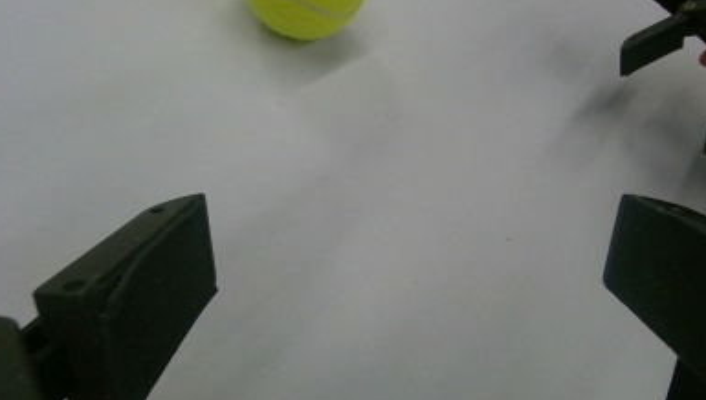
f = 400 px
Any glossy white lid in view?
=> no
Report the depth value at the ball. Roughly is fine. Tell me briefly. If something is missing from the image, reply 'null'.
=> 7 inches.
